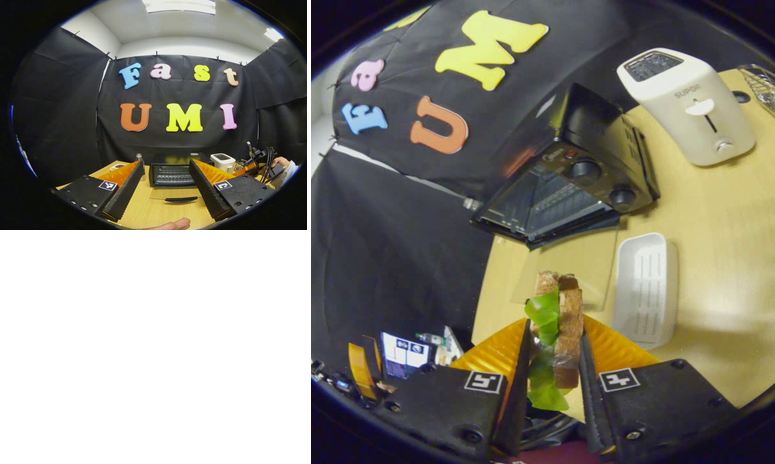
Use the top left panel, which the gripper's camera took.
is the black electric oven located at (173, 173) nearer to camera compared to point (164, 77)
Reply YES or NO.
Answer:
YES
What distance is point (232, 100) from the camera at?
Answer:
82.4 cm
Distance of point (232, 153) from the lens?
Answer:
73.4 cm
